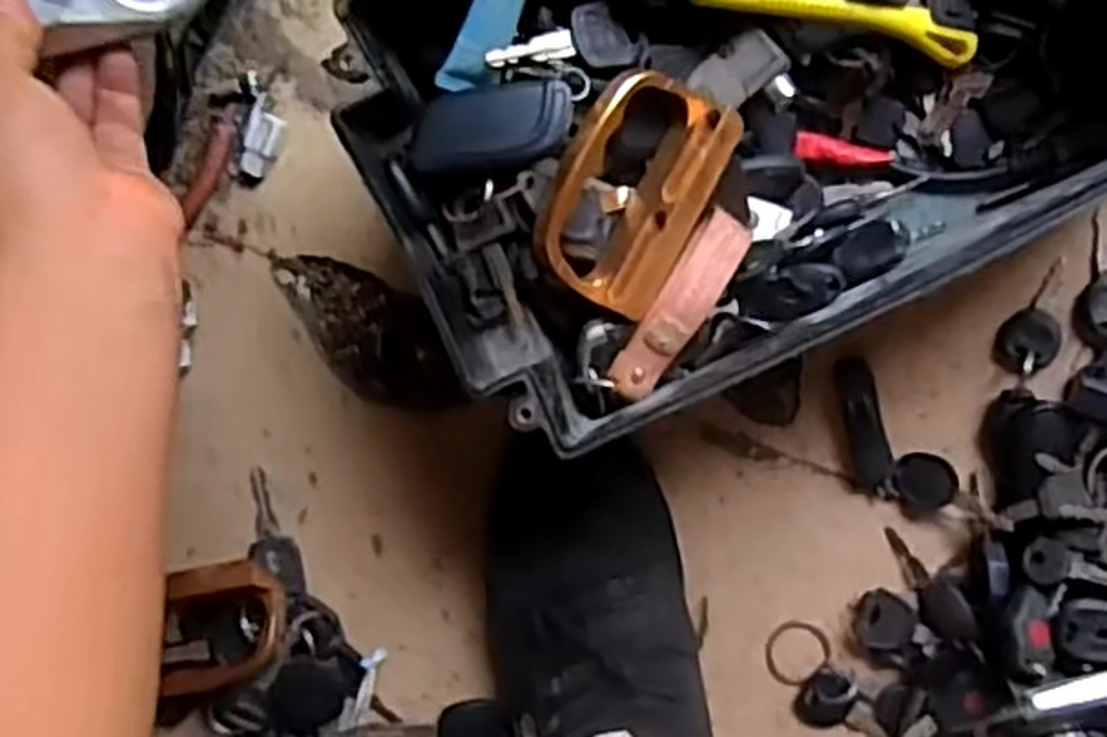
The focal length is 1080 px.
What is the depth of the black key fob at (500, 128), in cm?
43.5
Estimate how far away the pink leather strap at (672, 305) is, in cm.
45.3
